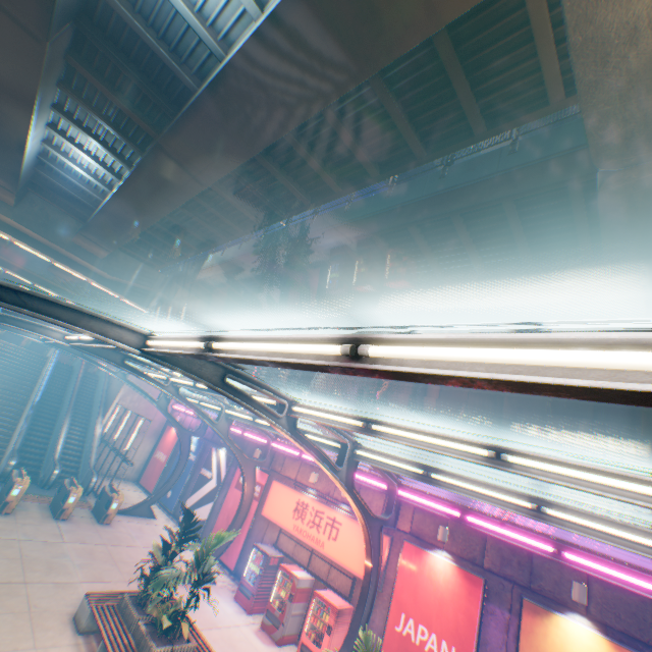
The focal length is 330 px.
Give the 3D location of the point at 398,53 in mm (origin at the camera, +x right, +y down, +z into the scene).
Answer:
(1492, -5584, 6680)

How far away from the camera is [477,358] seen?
5.95 feet

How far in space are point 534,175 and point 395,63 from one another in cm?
545

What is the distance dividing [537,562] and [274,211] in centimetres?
1551

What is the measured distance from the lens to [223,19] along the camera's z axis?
342 inches

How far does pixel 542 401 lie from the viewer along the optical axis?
94.6ft

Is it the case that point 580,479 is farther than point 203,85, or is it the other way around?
point 203,85

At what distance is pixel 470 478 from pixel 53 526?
1674 centimetres

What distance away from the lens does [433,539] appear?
10.7m

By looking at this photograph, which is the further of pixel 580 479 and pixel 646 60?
pixel 646 60

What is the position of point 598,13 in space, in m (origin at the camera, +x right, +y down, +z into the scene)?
(3.95, -4.53, 4.73)

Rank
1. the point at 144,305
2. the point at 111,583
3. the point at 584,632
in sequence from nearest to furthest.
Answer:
the point at 584,632
the point at 111,583
the point at 144,305

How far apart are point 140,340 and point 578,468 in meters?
6.76

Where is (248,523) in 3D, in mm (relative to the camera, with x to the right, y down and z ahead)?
(-3788, 9581, 15844)

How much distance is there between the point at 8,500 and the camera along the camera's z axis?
13281 mm

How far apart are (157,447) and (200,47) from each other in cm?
2528

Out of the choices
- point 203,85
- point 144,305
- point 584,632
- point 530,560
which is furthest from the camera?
point 144,305

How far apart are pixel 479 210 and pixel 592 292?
4.64 metres

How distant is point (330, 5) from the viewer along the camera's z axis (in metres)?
6.34

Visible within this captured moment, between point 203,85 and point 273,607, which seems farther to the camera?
point 273,607

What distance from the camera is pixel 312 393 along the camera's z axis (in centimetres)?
4719

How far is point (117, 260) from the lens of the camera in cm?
2469

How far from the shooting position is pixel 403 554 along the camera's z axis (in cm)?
1095
